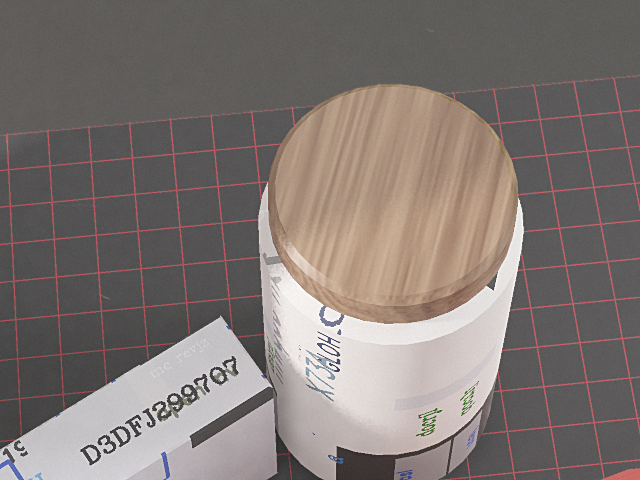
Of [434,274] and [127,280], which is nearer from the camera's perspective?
[434,274]

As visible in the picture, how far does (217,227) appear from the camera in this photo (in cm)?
70.2

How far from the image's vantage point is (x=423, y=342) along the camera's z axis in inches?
21.70

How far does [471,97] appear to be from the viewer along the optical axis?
2.377ft

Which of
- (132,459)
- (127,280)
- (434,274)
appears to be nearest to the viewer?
(434,274)

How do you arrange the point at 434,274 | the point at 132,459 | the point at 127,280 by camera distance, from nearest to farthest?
the point at 434,274
the point at 132,459
the point at 127,280

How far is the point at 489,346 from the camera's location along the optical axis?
23.06 inches

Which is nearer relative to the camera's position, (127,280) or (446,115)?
(446,115)

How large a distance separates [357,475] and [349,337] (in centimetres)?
10.1

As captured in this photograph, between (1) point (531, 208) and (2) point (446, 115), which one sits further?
(1) point (531, 208)

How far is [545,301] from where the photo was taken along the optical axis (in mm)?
690

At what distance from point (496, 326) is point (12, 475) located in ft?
0.46

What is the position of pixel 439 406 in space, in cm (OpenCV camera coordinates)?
(3.4, 4.7, 59.7)

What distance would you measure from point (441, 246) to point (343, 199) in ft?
0.09

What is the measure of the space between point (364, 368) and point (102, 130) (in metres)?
0.19

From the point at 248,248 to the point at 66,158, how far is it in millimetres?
71

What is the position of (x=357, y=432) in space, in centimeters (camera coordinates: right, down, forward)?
(1.1, 5.6, 60.9)

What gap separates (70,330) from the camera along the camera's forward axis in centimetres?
68.5

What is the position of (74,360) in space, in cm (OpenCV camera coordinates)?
(-8.0, 3.9, 68.1)

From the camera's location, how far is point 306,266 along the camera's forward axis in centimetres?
53.9

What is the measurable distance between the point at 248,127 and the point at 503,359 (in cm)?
12.0

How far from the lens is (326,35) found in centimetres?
150.6

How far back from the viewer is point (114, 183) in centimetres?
71.0
